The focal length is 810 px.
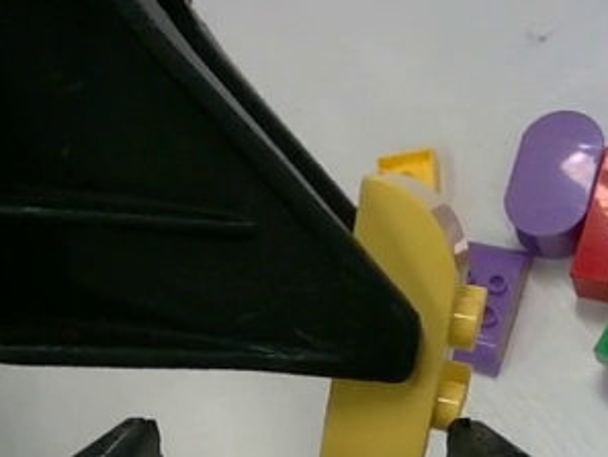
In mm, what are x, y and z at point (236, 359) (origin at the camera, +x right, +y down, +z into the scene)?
(-11, 22, 133)

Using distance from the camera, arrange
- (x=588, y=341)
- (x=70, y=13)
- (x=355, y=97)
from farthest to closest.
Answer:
(x=355, y=97) > (x=588, y=341) > (x=70, y=13)

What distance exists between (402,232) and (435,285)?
0.41 inches

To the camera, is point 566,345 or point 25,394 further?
point 25,394

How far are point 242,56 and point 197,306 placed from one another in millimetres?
401

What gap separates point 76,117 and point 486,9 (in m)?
0.370

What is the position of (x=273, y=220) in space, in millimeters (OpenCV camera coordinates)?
(-5, -1, 130)

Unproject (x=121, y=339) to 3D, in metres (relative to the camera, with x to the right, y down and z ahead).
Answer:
(-0.030, 0.018, 0.132)

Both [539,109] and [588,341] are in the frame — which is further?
[539,109]

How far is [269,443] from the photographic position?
410 millimetres

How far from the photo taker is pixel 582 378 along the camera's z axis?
0.362 metres

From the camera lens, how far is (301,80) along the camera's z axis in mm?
489

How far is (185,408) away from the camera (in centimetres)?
43.7

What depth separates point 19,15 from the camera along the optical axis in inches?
4.84

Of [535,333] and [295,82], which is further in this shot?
[295,82]

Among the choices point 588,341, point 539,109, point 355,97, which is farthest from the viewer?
point 355,97

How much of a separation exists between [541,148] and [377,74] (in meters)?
0.123

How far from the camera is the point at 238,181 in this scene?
12.9 centimetres

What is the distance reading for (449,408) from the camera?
13.9 cm

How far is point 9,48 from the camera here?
12.4cm

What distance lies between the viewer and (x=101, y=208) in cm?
12.6

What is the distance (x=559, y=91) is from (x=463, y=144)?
54mm

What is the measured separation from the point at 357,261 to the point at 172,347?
0.033 metres
